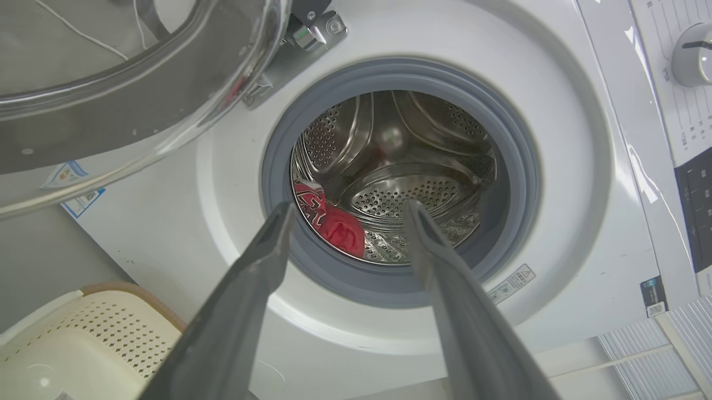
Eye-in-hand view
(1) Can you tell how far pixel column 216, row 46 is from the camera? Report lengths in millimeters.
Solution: Pixel column 216, row 46 sits about 144 mm away.
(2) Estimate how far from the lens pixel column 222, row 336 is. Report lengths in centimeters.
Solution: Somewhere near 6.1 cm.
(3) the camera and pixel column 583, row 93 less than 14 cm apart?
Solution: Nope
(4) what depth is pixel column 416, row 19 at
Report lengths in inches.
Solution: Roughly 10.6 in.
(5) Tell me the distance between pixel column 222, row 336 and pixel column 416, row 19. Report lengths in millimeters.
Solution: Straight line: 308 mm.
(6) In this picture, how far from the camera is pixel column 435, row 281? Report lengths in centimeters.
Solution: Maybe 7.6 cm.
